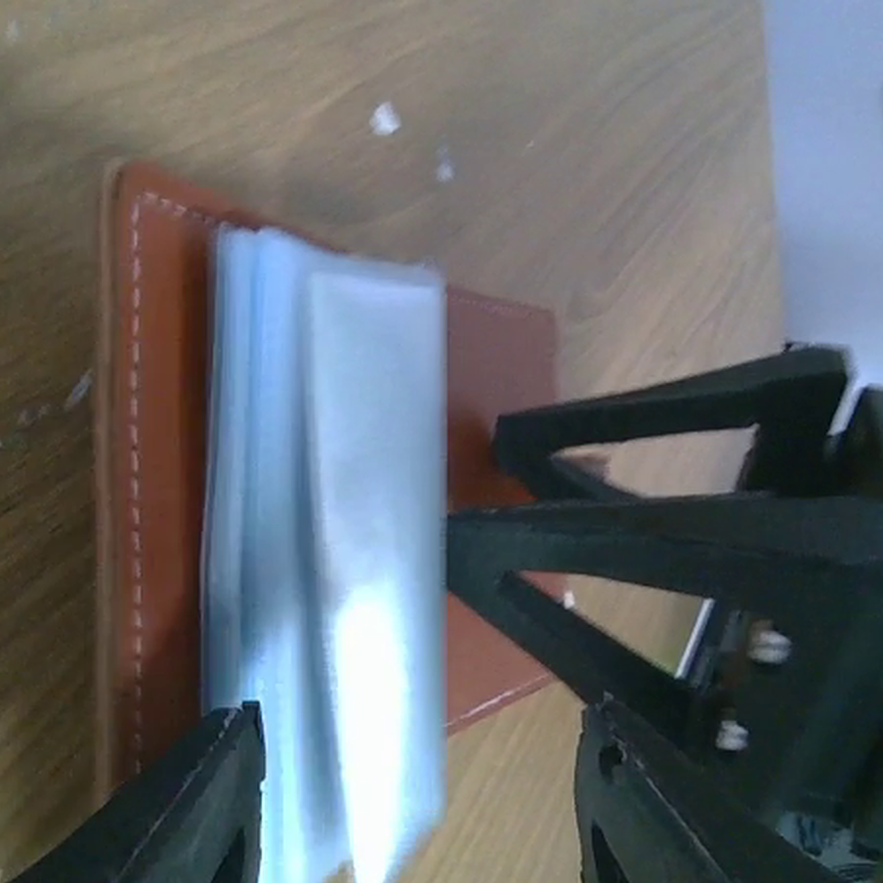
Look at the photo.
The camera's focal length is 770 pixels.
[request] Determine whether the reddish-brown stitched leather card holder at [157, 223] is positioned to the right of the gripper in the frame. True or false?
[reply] False
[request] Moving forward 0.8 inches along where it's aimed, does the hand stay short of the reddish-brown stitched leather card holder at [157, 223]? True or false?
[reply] True
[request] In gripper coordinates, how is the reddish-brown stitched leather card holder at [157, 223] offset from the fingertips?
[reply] 1.5 inches to the left; 2.3 inches up; 1.6 inches forward
